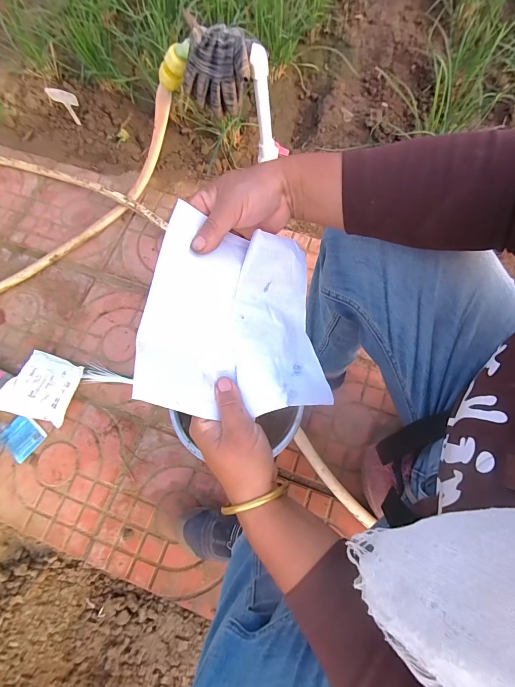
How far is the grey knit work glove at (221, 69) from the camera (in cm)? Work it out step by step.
Edges: (219, 24), (219, 115)
Real span ≈ 17.0 cm
Apparent span = 115 − 24 = 91 px
Focal length ≈ 330 px
Depth = focal length × real span ÷ apparent span = 330 × 17.0 ÷ 91 = 61.6 cm
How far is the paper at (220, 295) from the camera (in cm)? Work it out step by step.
Edges: (187, 202), (187, 414)
Real span ≈ 20.9 cm
Apparent span = 414 − 202 = 212 px
Depth = focal length × real span ÷ apparent span = 330 × 20.9 ÷ 212 = 32.5 cm
